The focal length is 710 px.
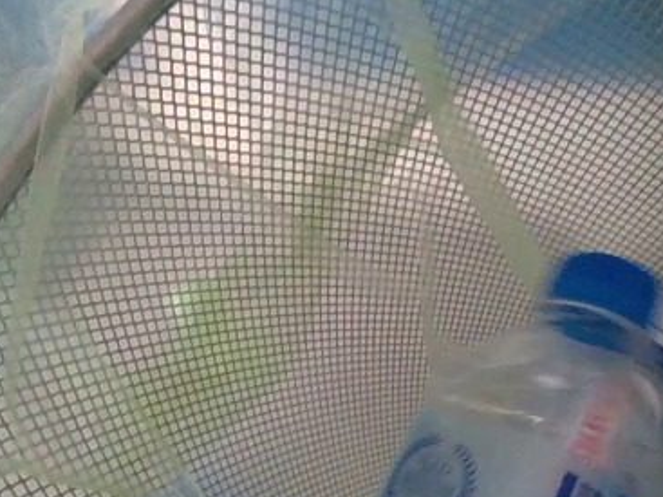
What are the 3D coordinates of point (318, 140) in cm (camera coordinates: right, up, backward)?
(-0.4, 2.9, -19.8)

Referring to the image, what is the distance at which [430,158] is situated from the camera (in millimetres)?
217

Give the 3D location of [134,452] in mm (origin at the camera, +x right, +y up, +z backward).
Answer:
(-52, -54, -179)

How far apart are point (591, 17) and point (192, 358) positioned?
135mm

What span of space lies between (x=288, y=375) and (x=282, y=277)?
0.115 feet

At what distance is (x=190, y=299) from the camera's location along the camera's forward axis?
19.2 centimetres

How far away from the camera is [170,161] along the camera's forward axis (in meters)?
0.18

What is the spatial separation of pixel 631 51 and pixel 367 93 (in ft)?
0.22

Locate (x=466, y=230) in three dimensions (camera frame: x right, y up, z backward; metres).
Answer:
(0.043, 0.005, -0.238)

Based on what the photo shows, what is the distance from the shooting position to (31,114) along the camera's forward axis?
155mm

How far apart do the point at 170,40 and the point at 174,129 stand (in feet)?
0.07

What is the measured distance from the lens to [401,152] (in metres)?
0.21

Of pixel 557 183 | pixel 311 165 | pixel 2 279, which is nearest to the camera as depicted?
pixel 2 279

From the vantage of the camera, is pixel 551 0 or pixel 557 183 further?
pixel 557 183

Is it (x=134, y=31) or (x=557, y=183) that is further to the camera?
(x=557, y=183)

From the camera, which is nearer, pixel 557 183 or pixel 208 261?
pixel 208 261

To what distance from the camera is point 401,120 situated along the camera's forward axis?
20.6cm

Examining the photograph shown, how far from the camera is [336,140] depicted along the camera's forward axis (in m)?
0.20

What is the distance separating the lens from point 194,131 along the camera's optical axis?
17.8 centimetres

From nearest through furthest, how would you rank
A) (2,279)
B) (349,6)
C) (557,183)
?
(2,279) < (349,6) < (557,183)

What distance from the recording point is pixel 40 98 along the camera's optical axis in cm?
15.6

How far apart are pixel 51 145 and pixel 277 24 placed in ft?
0.20

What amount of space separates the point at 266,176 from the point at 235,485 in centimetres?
9.3
